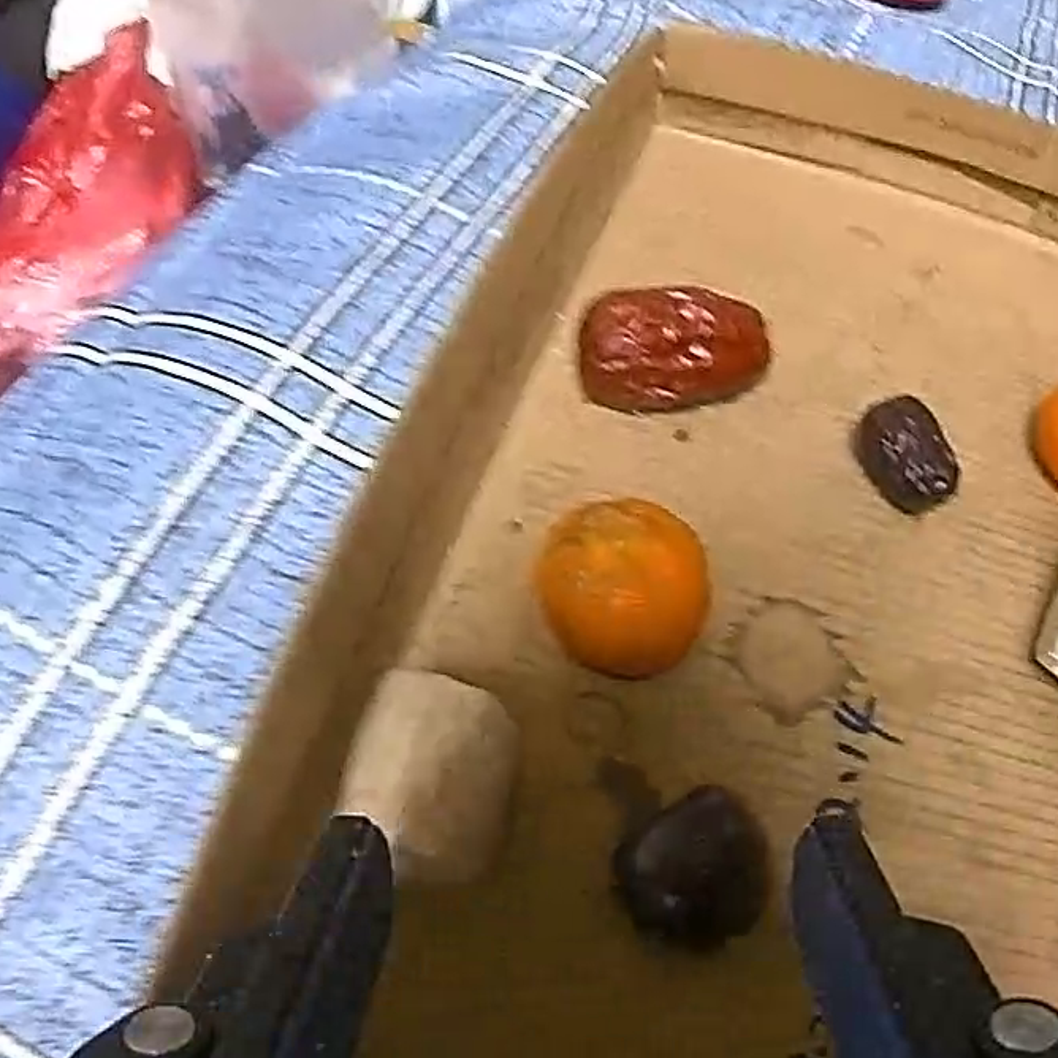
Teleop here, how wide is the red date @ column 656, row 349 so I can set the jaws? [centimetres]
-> 3 centimeters.
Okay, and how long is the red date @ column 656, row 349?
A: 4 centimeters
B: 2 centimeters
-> A
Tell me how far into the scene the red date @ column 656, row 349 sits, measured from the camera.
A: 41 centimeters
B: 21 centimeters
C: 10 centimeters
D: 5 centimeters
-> B
